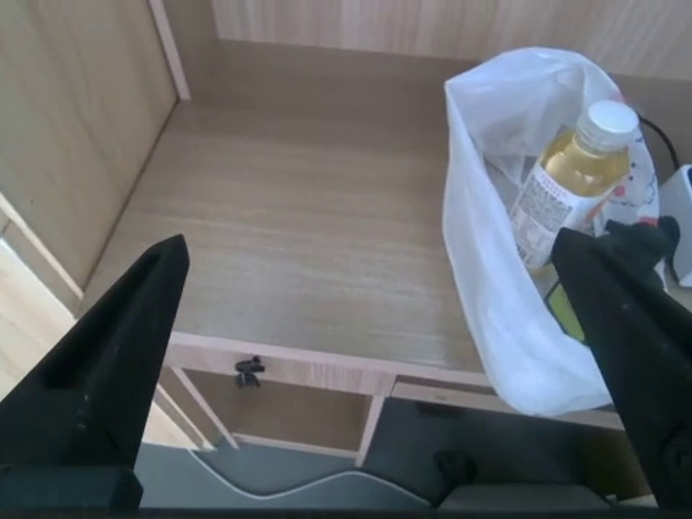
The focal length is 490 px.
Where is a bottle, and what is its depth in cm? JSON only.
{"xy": [581, 166], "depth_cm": 36.8}
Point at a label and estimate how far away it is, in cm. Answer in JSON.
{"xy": [549, 209], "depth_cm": 40.5}
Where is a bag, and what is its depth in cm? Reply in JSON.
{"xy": [518, 98], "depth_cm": 50.4}
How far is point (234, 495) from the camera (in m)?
1.008
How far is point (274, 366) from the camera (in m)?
0.507
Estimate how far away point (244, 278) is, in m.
0.473
